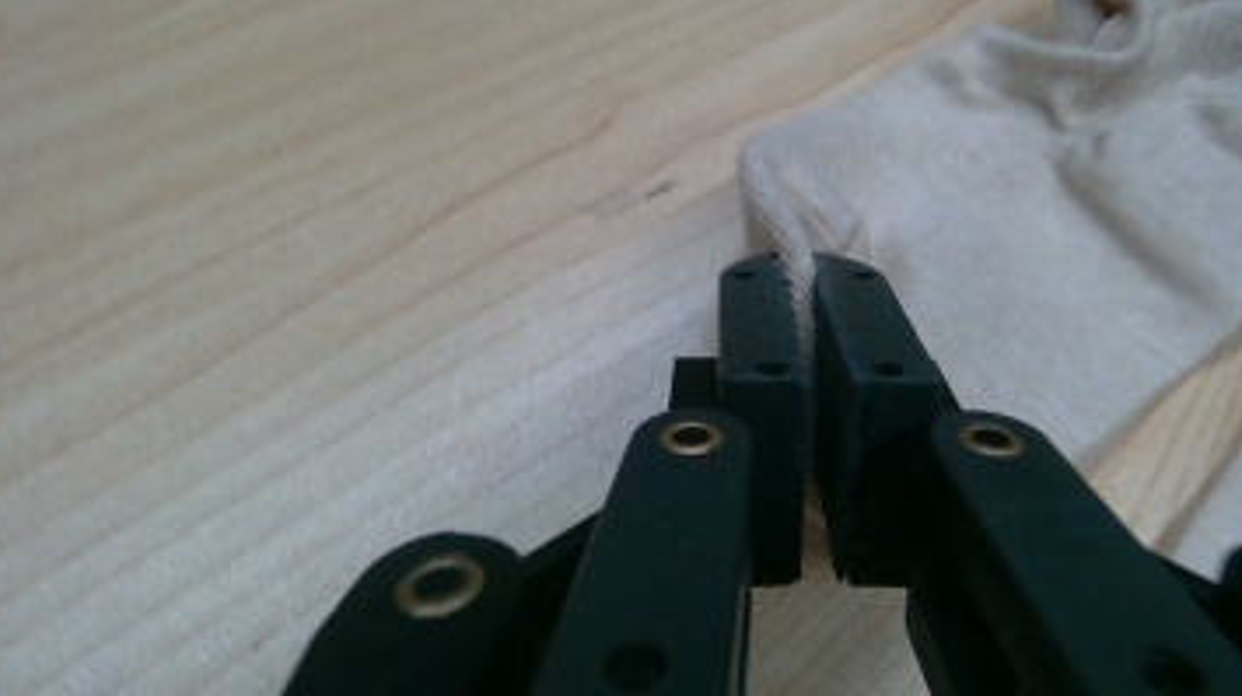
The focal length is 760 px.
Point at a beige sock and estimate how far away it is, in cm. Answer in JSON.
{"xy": [1079, 180], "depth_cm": 14.7}
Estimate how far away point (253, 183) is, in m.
0.141
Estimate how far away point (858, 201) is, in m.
0.137
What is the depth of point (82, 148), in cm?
14.2
